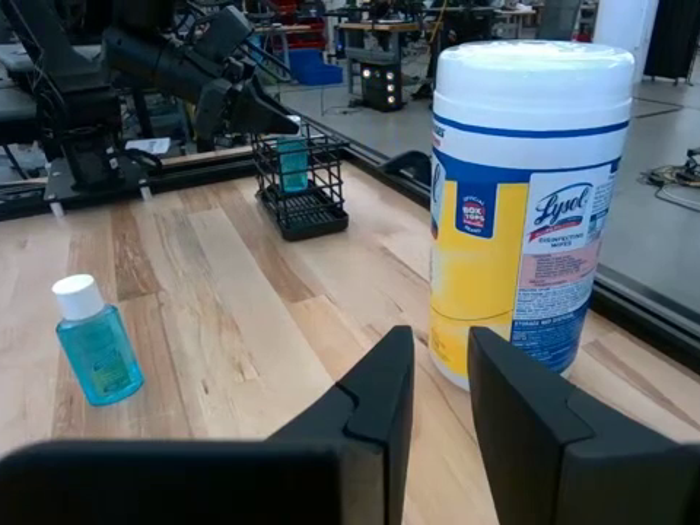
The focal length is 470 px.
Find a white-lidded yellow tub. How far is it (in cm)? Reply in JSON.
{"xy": [530, 204], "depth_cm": 24.5}
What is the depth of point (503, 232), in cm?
25.6
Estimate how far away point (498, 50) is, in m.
0.24
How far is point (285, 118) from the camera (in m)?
0.54
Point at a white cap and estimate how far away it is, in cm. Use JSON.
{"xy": [78, 298], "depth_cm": 28.2}
